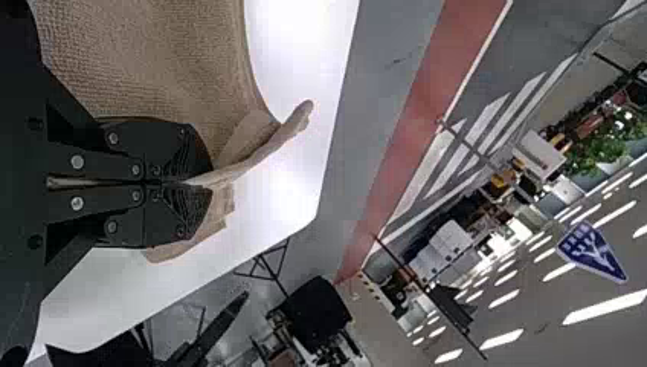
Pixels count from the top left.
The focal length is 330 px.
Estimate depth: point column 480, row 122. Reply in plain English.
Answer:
It's roughly 15.0 ft from the lens.
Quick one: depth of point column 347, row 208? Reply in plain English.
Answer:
Roughly 12.8 ft from the viewpoint.
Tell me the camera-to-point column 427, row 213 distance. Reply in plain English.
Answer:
That's 23.0 ft.
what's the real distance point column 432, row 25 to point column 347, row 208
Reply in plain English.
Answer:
Around 7.3 ft.
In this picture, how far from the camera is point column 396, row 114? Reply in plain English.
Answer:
Approximately 9.3 ft.
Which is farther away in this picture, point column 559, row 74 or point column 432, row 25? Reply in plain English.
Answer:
I'd go with point column 559, row 74.
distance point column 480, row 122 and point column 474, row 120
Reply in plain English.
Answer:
Around 1.1 ft, point to point.
